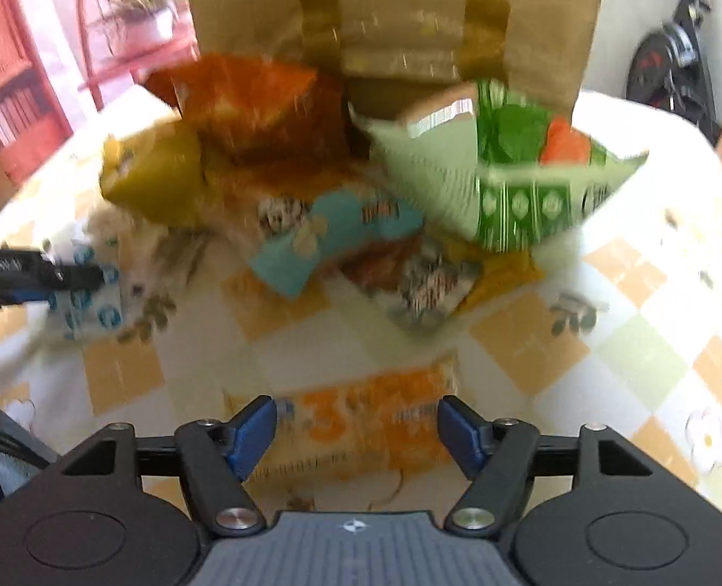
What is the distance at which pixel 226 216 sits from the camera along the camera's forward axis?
0.229 m

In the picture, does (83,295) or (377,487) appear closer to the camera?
(377,487)

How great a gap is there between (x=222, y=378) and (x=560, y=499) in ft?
0.620

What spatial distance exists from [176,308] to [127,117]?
38.2 cm

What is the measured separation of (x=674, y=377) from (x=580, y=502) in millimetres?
204

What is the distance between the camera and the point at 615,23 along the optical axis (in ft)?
3.468

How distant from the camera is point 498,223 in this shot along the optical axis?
0.195 meters

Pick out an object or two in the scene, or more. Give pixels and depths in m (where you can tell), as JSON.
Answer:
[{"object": "orange packet", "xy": [373, 409]}, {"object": "box", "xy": [395, 7], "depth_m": 0.208}, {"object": "green bag", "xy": [512, 174], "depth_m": 0.180}]

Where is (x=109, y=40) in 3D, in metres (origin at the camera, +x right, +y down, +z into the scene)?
(-0.651, -0.670, 0.743)

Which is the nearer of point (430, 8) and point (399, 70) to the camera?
point (430, 8)

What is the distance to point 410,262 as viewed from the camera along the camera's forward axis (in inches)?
9.71

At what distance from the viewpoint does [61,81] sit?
27.47 inches

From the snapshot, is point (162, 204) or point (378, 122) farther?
point (378, 122)

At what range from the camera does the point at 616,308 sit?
22.1 centimetres

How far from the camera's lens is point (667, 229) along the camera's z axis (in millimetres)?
265

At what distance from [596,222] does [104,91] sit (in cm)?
114.1

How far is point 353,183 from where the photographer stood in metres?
0.231

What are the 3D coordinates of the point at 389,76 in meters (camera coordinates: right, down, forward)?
(0.020, -0.148, 0.246)
